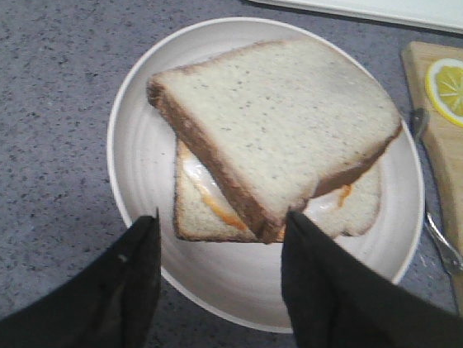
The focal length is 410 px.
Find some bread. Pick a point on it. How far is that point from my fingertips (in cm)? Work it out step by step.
Where the fingertips would meet: pixel (218, 262), depth: about 11.6 cm
Bread: pixel (282, 118), depth: about 23.3 cm
Forward = object depth - fingertip depth = 23.3 - 11.6 = 11.7 cm
Right of the fingertips: about 3.6 cm
Down from the fingertips: about -4.9 cm
Total distance = sqrt(forward^2 + right^2 + down^2) = sqrt(11.7^2 + 3.6^2 + (-4.9)^2) = 13.2 cm
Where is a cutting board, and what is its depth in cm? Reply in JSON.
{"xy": [455, 147], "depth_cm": 29.8}
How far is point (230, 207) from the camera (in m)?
0.23
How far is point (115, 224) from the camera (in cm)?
23.6
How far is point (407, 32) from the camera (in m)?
0.36
